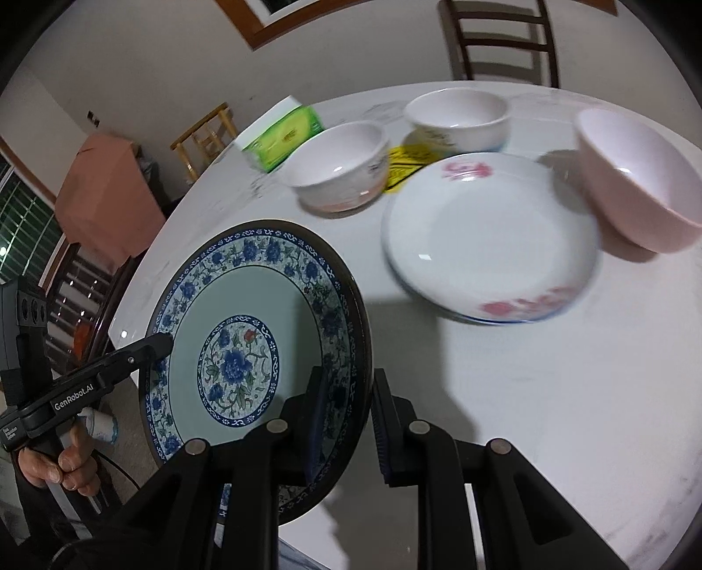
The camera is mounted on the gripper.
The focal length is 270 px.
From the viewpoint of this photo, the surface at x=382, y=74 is 79 centimeters away.
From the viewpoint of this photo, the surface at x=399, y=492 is 14 centimeters away.
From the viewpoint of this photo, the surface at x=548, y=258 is 16 centimeters away.
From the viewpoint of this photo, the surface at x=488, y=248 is 19 centimeters away.
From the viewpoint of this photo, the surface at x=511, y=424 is 13 centimeters away.
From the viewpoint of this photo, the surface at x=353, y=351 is 12 centimeters away.
